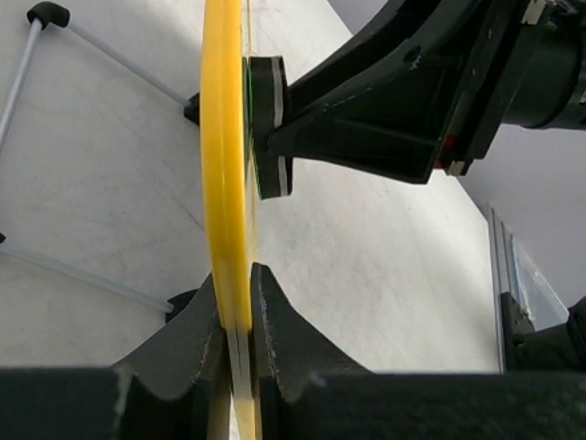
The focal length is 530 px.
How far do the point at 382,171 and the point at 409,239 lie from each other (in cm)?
29.4

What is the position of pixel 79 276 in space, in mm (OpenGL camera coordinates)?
(-97, -26, -230)

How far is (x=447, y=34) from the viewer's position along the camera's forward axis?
22.0 cm

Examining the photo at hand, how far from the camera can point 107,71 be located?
304 mm

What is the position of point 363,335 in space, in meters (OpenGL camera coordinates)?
(0.052, -0.086, -0.396)

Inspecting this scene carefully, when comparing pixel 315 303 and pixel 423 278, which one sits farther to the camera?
pixel 423 278

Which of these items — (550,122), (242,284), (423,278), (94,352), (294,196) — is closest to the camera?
(242,284)

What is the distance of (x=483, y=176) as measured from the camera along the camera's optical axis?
0.857m

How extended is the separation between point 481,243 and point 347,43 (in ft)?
1.755

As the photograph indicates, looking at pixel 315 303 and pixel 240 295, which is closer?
pixel 240 295

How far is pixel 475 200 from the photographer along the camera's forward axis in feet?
2.895

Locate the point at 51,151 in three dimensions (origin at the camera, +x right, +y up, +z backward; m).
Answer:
(-0.119, 0.034, -0.247)

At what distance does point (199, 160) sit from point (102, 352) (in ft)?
0.492

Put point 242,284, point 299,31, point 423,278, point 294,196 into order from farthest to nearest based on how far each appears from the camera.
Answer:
point 299,31, point 423,278, point 294,196, point 242,284

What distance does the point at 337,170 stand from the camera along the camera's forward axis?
48.6 centimetres

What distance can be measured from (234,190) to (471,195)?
85.3 cm

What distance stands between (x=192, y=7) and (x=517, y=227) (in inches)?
26.67

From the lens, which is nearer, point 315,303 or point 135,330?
point 135,330

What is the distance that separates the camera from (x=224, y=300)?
0.314 feet

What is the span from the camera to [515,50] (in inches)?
8.80

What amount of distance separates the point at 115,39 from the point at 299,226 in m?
0.182

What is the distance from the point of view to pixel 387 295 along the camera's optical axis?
0.455m

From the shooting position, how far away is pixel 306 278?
14.61 inches
